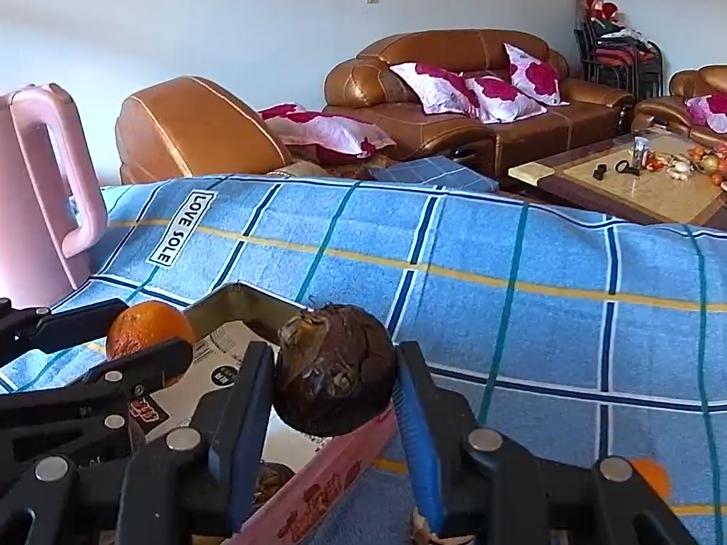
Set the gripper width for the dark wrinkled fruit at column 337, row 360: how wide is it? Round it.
3 centimetres
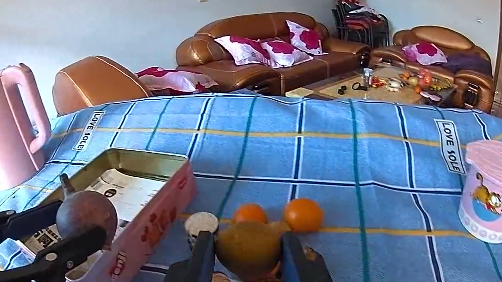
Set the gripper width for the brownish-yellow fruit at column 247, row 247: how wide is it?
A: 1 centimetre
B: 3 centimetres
B: 3 centimetres
